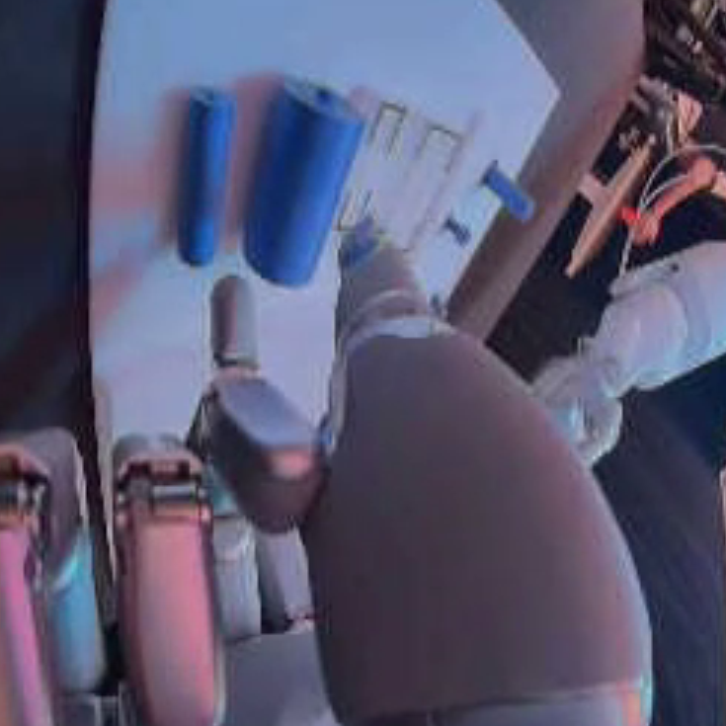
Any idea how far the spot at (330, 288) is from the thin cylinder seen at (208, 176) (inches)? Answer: Somewhere around 5.0 inches.
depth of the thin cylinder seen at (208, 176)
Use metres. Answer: 0.118 metres, roughly.
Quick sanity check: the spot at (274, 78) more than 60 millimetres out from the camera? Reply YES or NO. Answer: YES
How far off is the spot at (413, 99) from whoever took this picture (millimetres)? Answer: 188 millimetres, roughly.
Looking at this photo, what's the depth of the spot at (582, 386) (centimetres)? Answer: 42.0 centimetres from the camera.
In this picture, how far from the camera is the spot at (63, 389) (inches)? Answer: Looks like 5.3 inches.
